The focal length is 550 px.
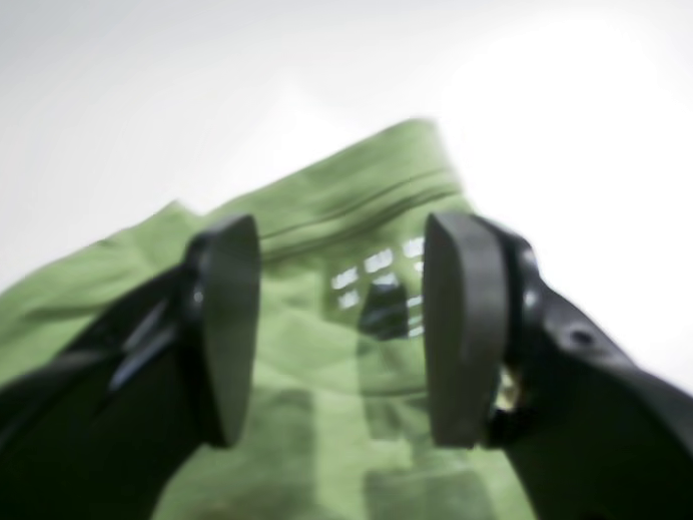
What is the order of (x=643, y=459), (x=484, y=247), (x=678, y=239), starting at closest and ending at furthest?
(x=643, y=459)
(x=484, y=247)
(x=678, y=239)

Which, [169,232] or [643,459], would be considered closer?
[643,459]

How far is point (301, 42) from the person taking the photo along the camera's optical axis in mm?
283

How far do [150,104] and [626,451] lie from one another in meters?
0.259

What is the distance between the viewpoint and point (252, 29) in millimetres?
290

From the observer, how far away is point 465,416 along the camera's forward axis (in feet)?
0.290

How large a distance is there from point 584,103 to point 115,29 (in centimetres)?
24.0

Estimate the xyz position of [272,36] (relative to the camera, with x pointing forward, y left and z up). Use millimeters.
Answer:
(287, 38, 114)

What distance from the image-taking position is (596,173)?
0.763ft

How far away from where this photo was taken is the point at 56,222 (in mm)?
233

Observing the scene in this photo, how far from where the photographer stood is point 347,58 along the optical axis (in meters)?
0.275

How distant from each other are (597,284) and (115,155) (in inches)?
8.38

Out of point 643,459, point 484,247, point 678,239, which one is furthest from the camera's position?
point 678,239

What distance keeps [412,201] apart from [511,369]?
0.438 feet

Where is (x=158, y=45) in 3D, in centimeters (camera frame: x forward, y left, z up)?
(28.8, 9.6, 11.0)

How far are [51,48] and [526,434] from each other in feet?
1.008

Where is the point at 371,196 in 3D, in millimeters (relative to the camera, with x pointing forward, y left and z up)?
(215, -10, 24)

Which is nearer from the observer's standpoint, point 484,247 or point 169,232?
point 484,247

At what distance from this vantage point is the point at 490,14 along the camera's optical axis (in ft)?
0.939

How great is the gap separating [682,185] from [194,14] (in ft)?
0.831

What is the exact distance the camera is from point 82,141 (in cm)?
25.7

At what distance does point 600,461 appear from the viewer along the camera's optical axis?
69 mm
